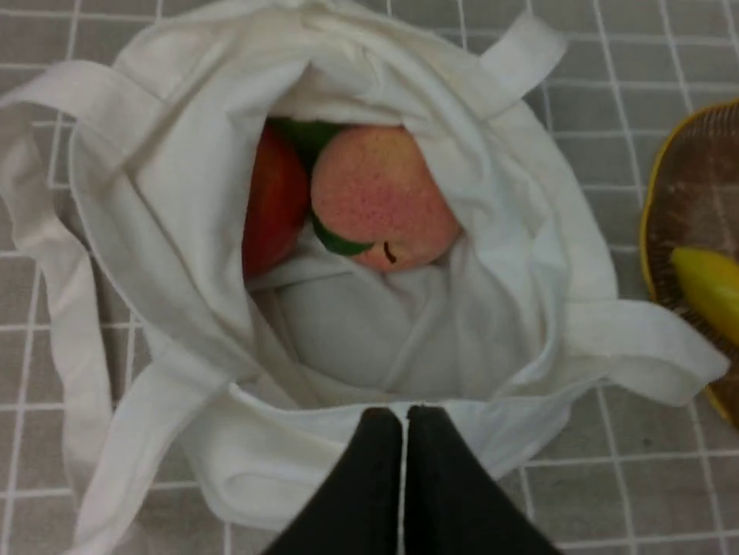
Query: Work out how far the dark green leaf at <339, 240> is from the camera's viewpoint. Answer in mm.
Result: 325
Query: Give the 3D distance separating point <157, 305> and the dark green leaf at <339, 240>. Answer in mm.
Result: 103
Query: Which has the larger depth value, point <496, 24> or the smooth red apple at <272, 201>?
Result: point <496, 24>
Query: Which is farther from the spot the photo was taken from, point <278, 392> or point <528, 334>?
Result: point <528, 334>
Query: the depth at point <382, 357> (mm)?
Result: 351
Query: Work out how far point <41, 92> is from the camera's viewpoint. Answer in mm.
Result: 271
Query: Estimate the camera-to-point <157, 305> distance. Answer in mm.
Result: 246
